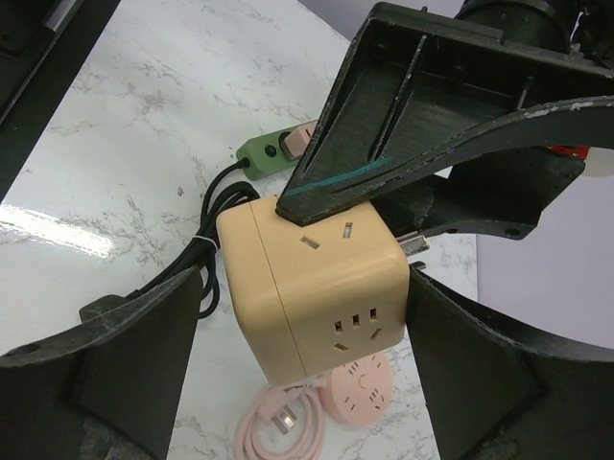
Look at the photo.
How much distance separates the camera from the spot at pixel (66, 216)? 35.1 centimetres
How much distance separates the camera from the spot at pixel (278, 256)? 12.3 centimetres
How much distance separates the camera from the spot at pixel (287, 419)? 40.1 centimetres
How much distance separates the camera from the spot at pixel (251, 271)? 12.1 centimetres
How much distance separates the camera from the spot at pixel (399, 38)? 13.7 centimetres
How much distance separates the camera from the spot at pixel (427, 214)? 19.1 centimetres
